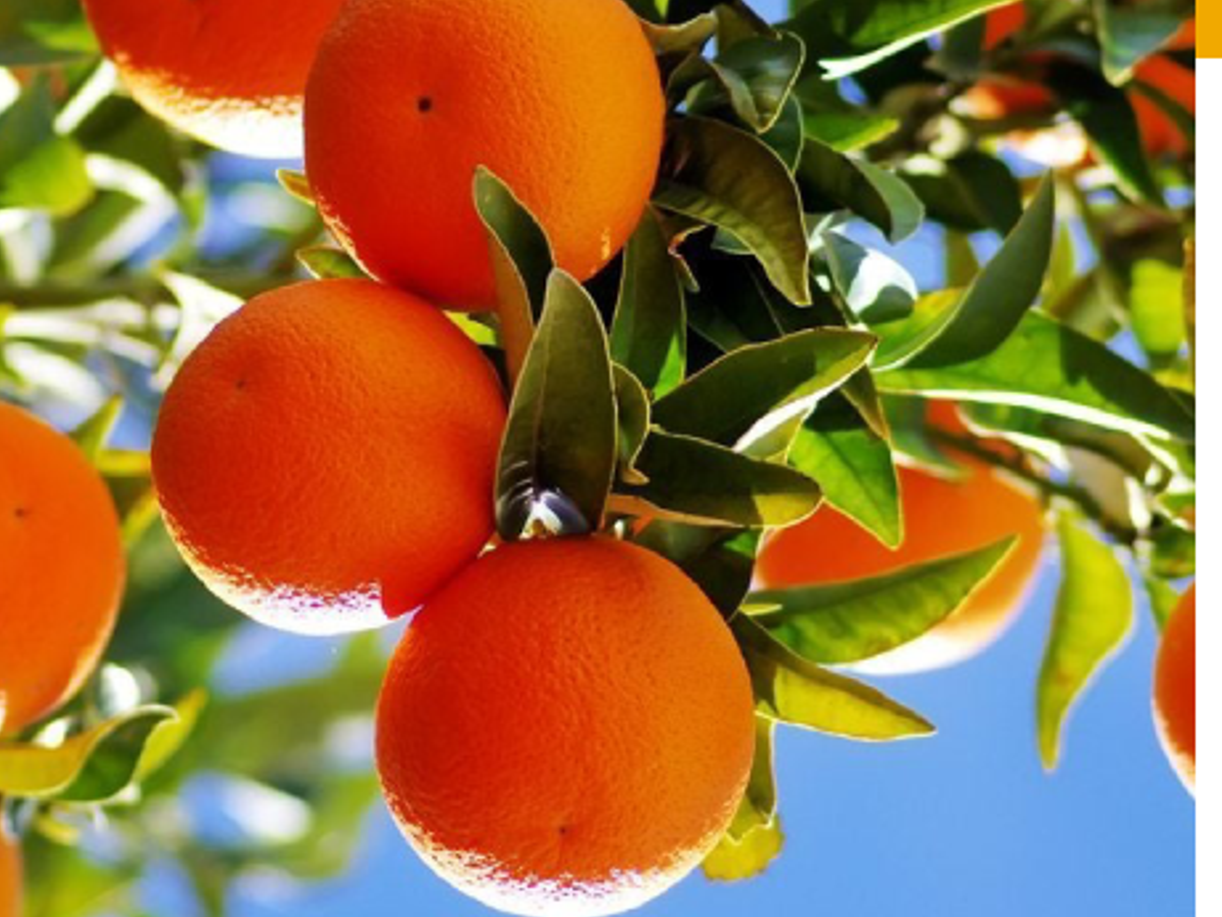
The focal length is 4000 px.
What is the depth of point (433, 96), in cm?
76.8
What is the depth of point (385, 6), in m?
0.78
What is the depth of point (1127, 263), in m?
1.05
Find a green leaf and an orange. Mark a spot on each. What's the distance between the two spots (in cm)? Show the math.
Green leaf: pixel (1056, 380), depth ≈ 89.1 cm
Orange: pixel (565, 727), depth ≈ 73.3 cm
Difference in the image plane ≈ 13.6 cm
Depth difference = 89.1 - 73.3 = 15.8 cm
Total distance = sqrt(difference in the image plane^2 + depth difference^2) = sqrt(13.6^2 + 15.8^2) = 20.8 cm
